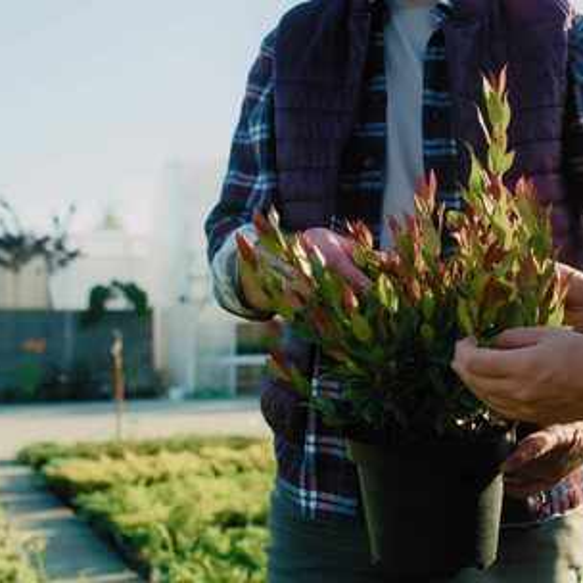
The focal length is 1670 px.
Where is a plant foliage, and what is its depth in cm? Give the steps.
Pixel: (419, 300)
Edge pixels: (315, 403), (530, 188)
Apparent span = sqrt((530 - 315)**2 + (403 - 188)**2) = 304 px
Real span ~ 33.0 cm
Depth = focal length * real span / apparent span = 1670 * 33.0 / 304 = 181.3 cm
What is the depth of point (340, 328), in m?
1.807
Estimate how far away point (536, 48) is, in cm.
228.3
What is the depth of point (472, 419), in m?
1.862
